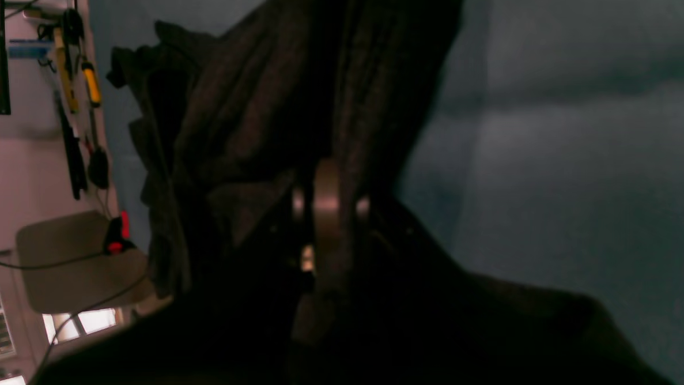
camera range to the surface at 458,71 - 9.7 centimetres.
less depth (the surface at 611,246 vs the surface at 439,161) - The surface at 611,246.
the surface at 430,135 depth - 10.4 centimetres.
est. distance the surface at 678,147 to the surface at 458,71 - 5.5 centimetres.
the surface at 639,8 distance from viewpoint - 6.8 centimetres.
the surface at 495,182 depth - 9.7 centimetres.
